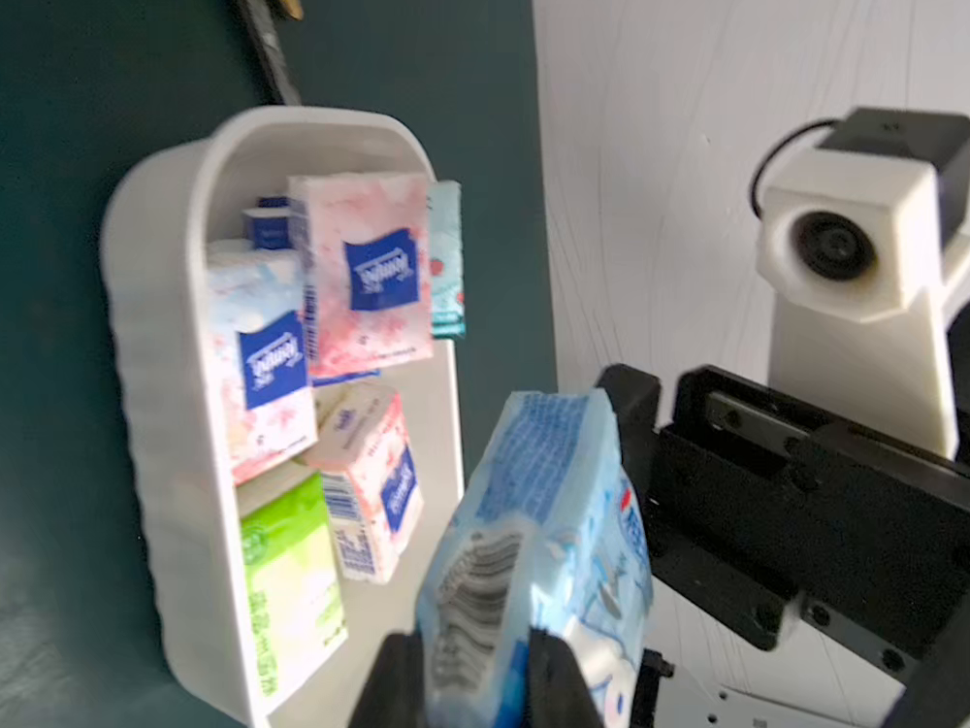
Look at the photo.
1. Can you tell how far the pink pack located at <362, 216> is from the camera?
24.8 centimeters.
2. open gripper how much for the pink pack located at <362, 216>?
4.9 centimeters.
